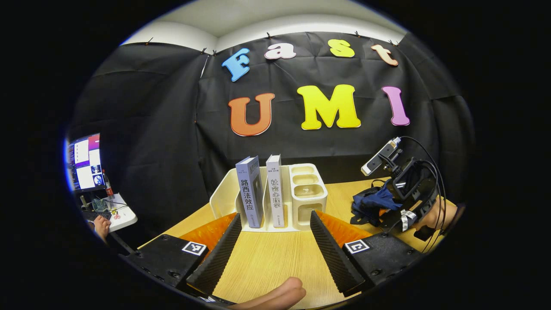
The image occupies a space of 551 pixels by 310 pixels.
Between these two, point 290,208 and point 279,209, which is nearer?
point 279,209

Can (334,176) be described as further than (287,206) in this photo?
Yes

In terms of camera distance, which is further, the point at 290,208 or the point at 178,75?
the point at 178,75

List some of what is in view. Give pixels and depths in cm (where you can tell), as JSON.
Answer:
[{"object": "crumpled bag", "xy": [374, 202]}, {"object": "lit monitor", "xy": [84, 161]}, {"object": "wooden table", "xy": [267, 262]}, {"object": "cream bookshelf", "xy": [308, 191], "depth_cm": 38.4}, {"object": "small white side table", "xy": [118, 215]}]

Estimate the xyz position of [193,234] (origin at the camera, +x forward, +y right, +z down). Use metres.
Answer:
(0.080, -0.068, 0.073)

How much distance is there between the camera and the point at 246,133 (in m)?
0.782

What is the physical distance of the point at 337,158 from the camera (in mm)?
684

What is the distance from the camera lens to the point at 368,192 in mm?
427

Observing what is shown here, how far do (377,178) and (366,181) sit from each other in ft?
0.323

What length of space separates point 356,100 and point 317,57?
1.368 feet

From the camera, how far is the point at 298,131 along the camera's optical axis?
72.8 centimetres

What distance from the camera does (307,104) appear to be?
690mm

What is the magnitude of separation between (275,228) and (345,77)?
0.915 metres

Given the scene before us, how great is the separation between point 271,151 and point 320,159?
27.4cm

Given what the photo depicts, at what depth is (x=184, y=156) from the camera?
0.744 metres

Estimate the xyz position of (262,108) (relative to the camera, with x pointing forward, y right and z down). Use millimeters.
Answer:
(751, -70, -324)

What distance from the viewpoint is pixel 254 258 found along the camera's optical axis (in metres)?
0.239

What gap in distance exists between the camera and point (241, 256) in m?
0.247
